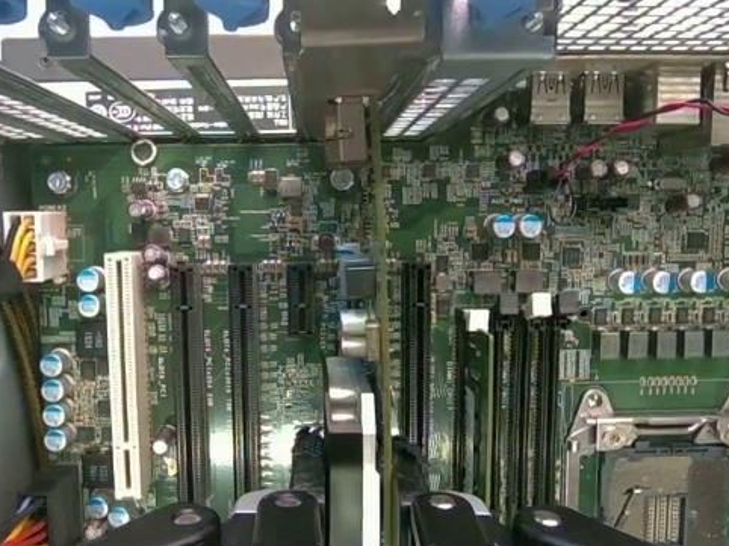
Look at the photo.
- What's the z-distance of the CPU socket seen at x=664, y=471 from the camera, in centimetres?
- Approximately 23.0 cm.
- what is distance of the motherboard seen at x=221, y=203 to the camera
Report lengths in centimetres.
- Approximately 20.9 cm.
- Does the spot at x=11, y=306 sit beyond the 47 cm mark from the camera?
- No.
- Could you estimate how far the spot at x=280, y=159 is from the camera, in centimetres?
- Approximately 21.0 cm.
